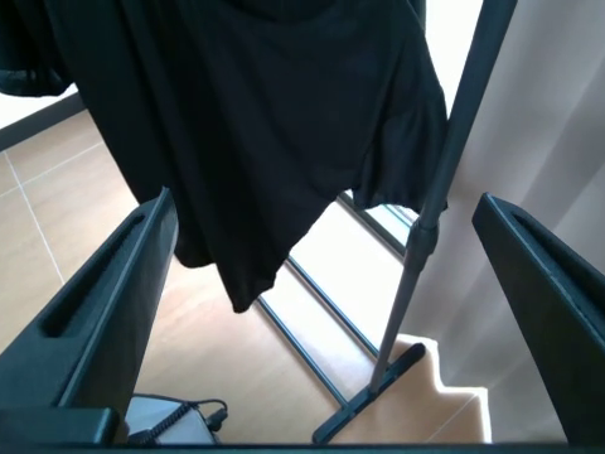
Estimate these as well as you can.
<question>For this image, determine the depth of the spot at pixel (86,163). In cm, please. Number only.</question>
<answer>158.4</answer>
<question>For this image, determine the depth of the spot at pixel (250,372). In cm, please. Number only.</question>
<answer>112.1</answer>
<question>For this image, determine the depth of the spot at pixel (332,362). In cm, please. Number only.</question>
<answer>114.3</answer>
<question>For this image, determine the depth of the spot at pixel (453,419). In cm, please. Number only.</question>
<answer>105.8</answer>
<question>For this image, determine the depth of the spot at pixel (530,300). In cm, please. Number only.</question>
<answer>11.5</answer>
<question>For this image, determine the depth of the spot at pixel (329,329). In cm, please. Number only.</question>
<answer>119.7</answer>
